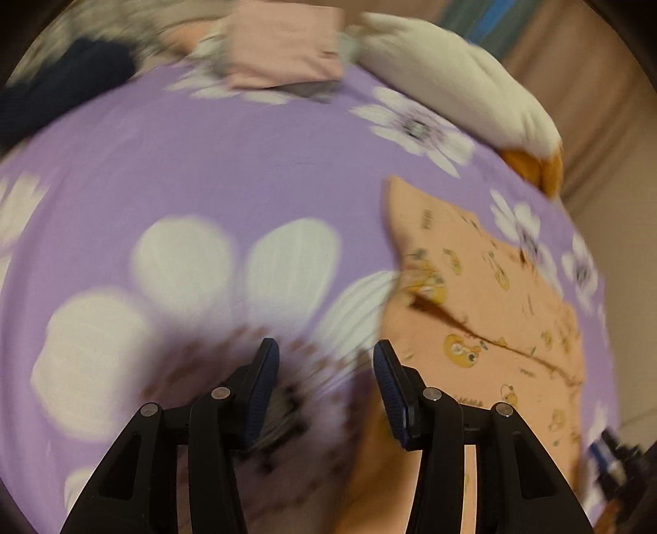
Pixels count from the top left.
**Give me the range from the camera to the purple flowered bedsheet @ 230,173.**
18.0 cm

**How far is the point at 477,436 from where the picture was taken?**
6.0 cm

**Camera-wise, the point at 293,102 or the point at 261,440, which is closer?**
The point at 261,440

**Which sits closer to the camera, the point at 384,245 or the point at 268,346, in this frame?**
The point at 268,346

